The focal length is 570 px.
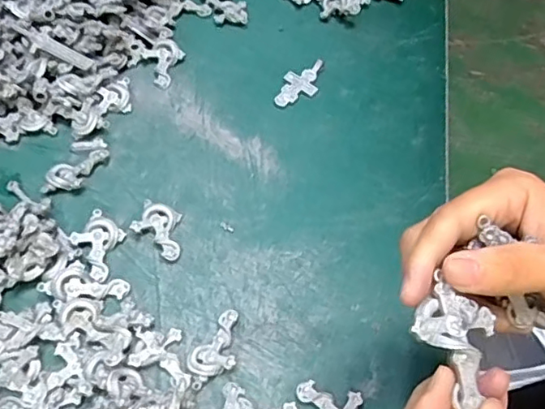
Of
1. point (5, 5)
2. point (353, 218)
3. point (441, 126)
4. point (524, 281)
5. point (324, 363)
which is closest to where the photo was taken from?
point (524, 281)

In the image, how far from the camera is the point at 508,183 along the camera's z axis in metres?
0.220

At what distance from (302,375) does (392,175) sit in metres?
0.168

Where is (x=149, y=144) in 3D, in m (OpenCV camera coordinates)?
(-0.091, -0.046, 0.471)

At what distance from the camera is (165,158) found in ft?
1.512

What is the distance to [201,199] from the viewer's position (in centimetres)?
43.7

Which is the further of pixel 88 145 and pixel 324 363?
pixel 88 145

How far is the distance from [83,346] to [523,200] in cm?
27.9

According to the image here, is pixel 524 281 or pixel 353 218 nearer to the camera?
pixel 524 281

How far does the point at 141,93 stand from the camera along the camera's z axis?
49.8 cm

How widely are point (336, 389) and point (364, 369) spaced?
0.070 ft

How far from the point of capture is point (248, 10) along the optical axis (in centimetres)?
54.7

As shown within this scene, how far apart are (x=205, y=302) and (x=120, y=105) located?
189 millimetres

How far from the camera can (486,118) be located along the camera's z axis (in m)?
1.405

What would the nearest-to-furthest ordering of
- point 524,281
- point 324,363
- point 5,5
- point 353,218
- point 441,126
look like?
1. point 524,281
2. point 324,363
3. point 353,218
4. point 441,126
5. point 5,5

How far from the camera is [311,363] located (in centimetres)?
36.0

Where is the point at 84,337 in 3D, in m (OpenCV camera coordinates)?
(-0.112, 0.082, 0.378)

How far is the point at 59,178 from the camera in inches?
17.53

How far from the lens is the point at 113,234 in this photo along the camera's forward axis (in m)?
0.417

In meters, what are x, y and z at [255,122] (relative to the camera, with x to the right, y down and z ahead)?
(-0.011, -0.066, 0.472)

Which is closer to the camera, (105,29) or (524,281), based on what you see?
(524,281)

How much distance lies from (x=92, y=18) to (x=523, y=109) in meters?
1.213

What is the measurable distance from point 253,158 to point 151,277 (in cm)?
11.8
